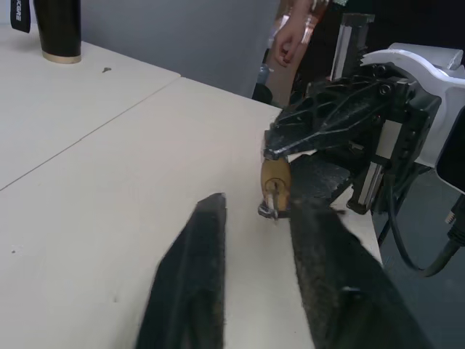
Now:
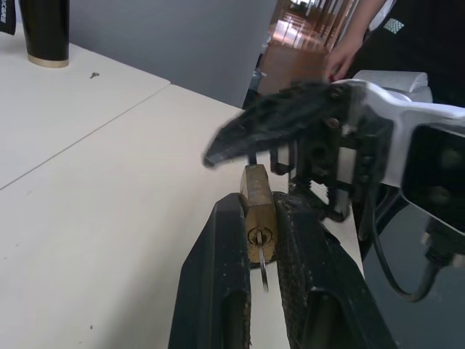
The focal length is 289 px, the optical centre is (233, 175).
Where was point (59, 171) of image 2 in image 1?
[77, 159]
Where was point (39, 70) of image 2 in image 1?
[53, 67]
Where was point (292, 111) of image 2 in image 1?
moved
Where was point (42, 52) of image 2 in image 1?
[56, 49]
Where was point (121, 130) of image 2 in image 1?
[134, 121]
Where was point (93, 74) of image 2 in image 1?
[105, 69]
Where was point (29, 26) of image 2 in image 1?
[43, 24]
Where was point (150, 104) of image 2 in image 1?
[161, 96]
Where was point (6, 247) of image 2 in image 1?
[30, 228]
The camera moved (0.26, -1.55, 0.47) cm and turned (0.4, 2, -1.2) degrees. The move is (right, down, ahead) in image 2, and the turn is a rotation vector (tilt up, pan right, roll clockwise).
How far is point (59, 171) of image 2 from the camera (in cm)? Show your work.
Same point in image 1: (77, 159)
Lens distortion: small
Without the rotation = (77, 159) rotated by (-0.4, -2, 1.2) degrees = (64, 157)
Disparity in y = 157 - 171 = -14 px
Pixels from centre = 157 - 175 = -18 px
Depth = (focal length * move down - pixels from centre * move ahead) / disparity = (289 * (-1.55) - (-18) * 0.47) / (-14) = (-447.95 - (-8.46)) / (-14) = -439.49 / (-14) = 31.4 cm
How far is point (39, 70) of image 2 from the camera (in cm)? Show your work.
Same point in image 1: (53, 67)
Lens distortion: small
Without the rotation = (53, 67) rotated by (-0.4, -2, 1.2) degrees = (42, 63)
Disparity in y = 63 - 70 = -7 px, too small to triangulate
Depth: about 52.4 cm
